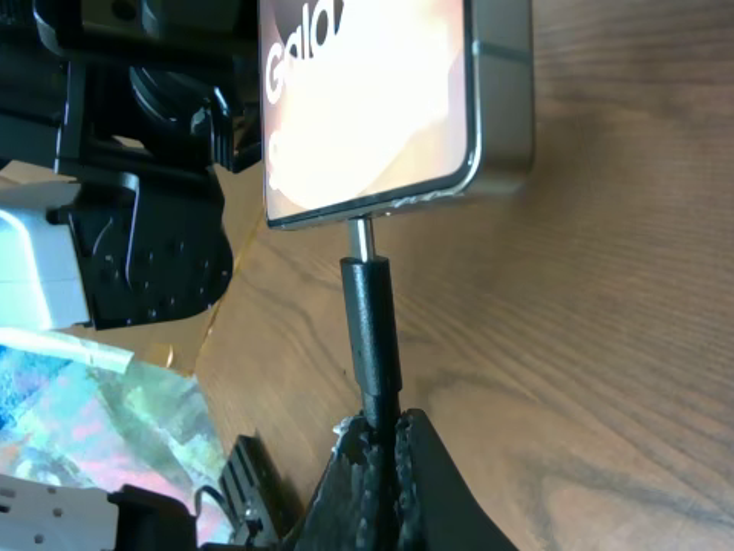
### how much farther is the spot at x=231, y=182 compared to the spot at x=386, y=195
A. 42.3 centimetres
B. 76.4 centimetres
B.

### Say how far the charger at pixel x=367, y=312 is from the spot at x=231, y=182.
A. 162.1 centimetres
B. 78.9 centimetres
B.

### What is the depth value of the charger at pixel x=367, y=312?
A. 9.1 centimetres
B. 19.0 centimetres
A.

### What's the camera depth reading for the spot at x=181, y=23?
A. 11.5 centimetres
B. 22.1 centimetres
A.

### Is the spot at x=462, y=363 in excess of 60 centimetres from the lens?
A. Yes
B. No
B.

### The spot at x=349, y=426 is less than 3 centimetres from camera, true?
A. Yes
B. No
B.

